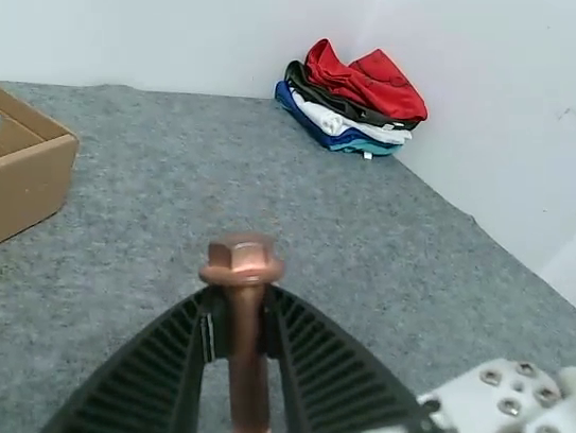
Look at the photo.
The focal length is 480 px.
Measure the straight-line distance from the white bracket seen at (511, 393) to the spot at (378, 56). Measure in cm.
67.6
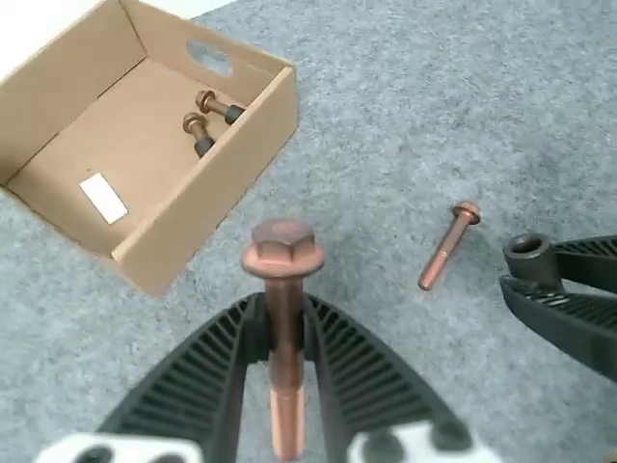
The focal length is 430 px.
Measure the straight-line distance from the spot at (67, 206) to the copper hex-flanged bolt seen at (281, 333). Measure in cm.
30.1
